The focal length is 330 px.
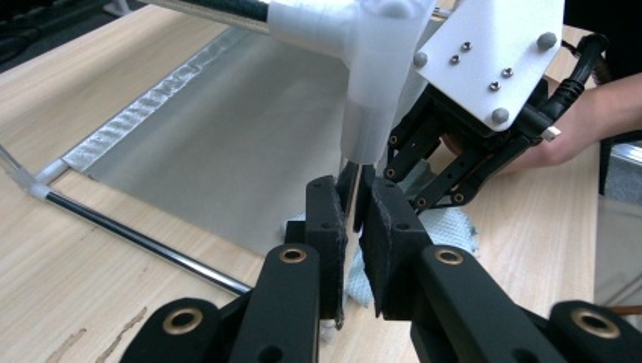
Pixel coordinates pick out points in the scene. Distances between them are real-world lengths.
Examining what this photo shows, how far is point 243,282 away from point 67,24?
2029 mm

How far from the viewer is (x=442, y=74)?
0.148 m

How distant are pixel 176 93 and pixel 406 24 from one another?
34.6 centimetres

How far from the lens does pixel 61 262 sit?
23.7 centimetres

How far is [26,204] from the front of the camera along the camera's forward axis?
0.869ft

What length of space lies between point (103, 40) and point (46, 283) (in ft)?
1.079

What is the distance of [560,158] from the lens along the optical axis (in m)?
0.225

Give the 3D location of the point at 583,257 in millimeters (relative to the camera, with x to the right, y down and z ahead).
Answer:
(205, 59, 254)

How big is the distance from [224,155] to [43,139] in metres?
0.175

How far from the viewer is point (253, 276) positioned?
0.772 ft

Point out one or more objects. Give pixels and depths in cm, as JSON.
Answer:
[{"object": "pale cloth", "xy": [450, 227], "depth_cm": 23.0}, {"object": "white plastic corner joint", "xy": [371, 68], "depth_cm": 7.2}, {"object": "thin metal post", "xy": [355, 191], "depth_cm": 9.6}]

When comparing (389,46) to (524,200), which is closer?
(389,46)

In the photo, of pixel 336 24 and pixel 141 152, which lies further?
pixel 141 152

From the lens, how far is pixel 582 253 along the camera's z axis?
0.841 ft

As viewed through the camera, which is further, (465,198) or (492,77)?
(465,198)

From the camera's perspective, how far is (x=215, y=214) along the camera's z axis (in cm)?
26.6

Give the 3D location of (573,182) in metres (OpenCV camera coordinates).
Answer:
(0.232, 0.000, 0.300)

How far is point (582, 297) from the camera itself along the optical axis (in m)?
0.234
